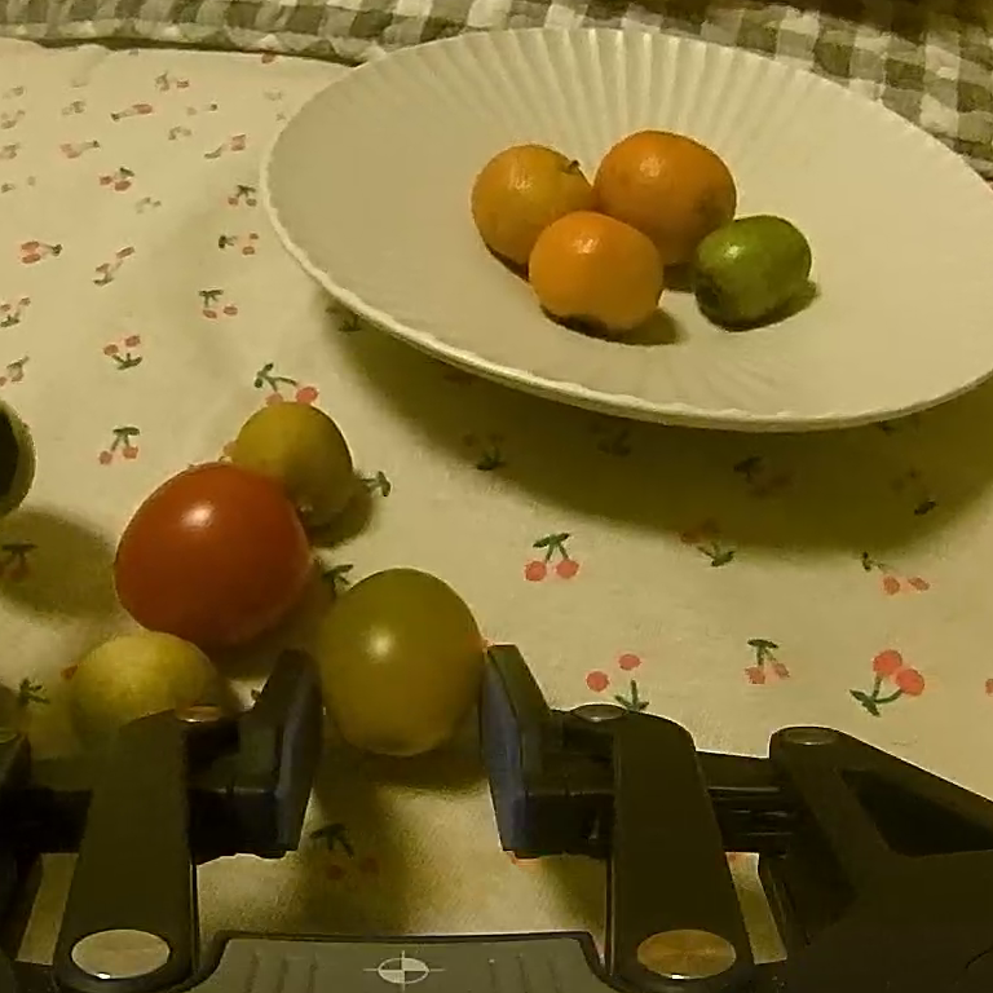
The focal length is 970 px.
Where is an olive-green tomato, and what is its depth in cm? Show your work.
Location: (401, 658)
Edge pixels: (377, 573), (427, 751)
Apparent size = sqrt((427 - 377)^2 + (751 - 573)^2) = 185 px
True size: about 2.8 cm
Depth = focal length * true size / apparent size = 970 * 2.8 / 185 = 14.7 cm
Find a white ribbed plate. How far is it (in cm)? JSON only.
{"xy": [896, 193], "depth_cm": 26.7}
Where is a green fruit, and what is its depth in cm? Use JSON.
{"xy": [753, 269], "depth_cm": 24.2}
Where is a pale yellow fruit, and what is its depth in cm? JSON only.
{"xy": [140, 683], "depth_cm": 15.9}
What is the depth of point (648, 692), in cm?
17.6
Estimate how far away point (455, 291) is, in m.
0.243
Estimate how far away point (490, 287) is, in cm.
25.3
